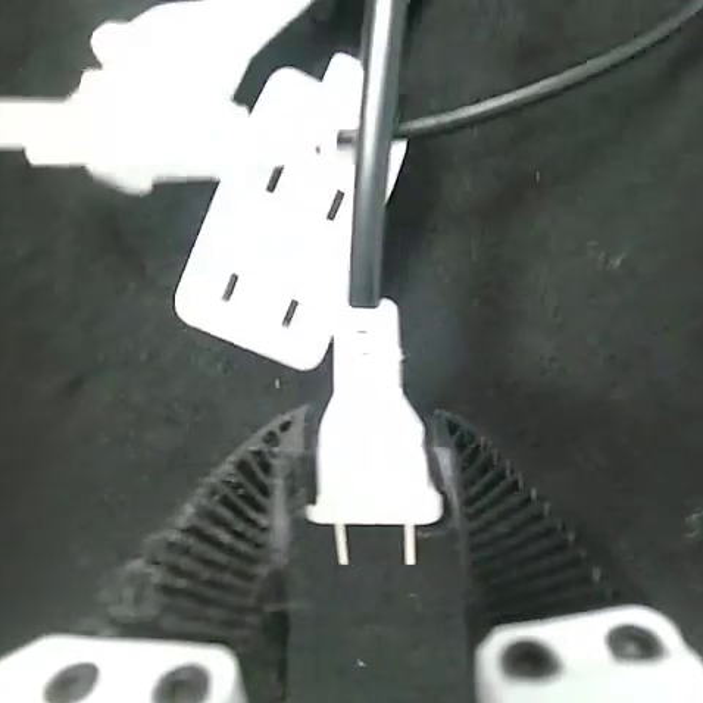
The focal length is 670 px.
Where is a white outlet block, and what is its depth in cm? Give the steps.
Location: (266, 272)
Edge pixels: (241, 345), (357, 60)
Apparent size = √((357 - 241)² + (345 - 60)²) = 308 px
True size ≈ 5.8 cm
Depth = focal length × true size / apparent size = 670 × 5.8 / 308 = 12.6 cm
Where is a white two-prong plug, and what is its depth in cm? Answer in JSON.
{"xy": [374, 481], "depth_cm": 11.1}
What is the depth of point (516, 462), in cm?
15.9
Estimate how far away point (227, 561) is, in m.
0.09
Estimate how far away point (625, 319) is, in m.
0.15
